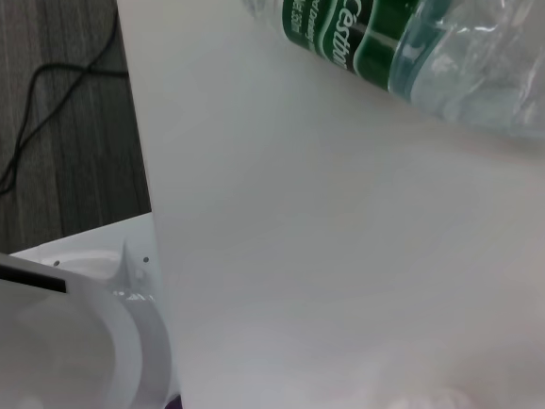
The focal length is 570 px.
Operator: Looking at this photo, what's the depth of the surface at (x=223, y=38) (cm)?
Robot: 29.3 cm.
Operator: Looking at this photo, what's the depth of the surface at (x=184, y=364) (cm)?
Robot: 25.0 cm.
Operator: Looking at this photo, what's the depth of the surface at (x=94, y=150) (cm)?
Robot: 109.5 cm.
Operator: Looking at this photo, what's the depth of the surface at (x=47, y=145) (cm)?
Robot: 112.5 cm.
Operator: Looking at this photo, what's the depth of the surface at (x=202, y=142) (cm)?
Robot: 27.9 cm.
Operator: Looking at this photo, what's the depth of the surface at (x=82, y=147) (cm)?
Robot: 110.3 cm.
